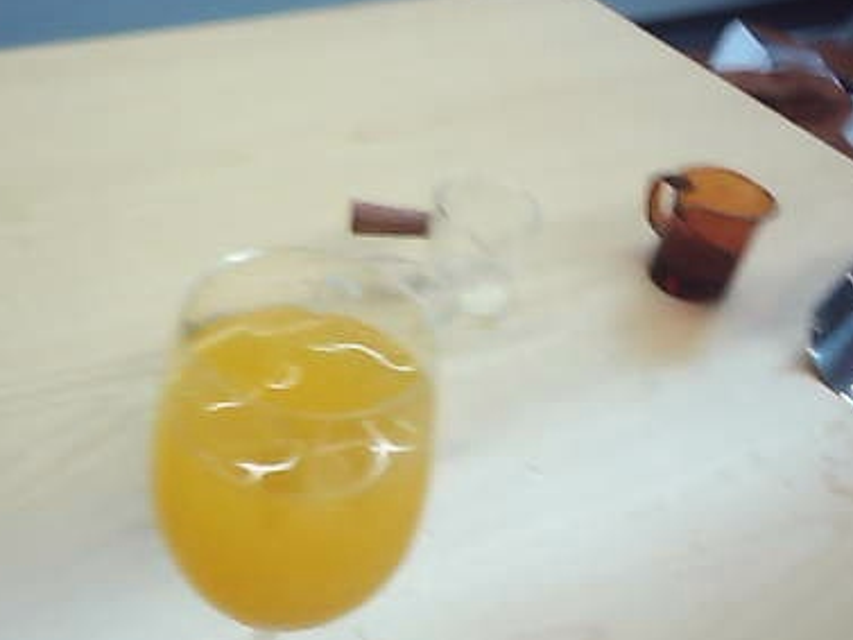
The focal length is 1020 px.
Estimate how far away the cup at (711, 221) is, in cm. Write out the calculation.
Actual size ~ 8.0 cm
Edge pixels: (711, 168), (711, 299)
Size in pixels = 299 - 168 = 131 px
Depth = focal length * actual size / size in pixels = 1020 * 8.0 / 131 = 62.3 cm
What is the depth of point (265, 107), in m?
0.743
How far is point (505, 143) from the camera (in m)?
0.742
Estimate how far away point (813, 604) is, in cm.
45.7
